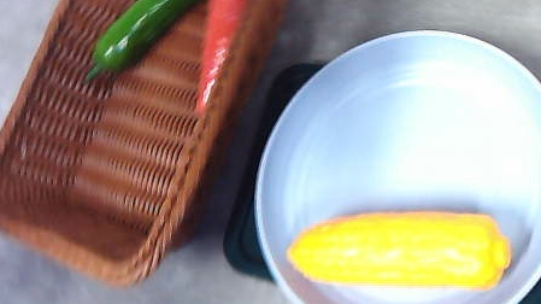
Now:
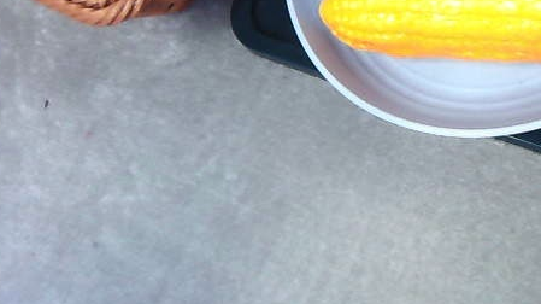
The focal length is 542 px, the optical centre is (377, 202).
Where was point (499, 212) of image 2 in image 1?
out of view
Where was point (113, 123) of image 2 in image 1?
out of view
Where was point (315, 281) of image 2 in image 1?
out of view
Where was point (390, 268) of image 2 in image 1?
out of view
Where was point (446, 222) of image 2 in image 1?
out of view
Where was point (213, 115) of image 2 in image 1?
out of view
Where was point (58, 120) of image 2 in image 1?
out of view
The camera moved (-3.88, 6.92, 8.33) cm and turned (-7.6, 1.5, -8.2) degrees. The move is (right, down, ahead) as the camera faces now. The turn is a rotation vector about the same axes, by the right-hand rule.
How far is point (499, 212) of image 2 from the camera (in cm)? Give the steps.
Same point in image 1: out of view, so can't triangulate
Estimated depth ≈ 25.1 cm
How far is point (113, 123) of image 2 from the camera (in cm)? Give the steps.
Same point in image 1: out of view, so can't triangulate
Estimated depth ≈ 32.7 cm
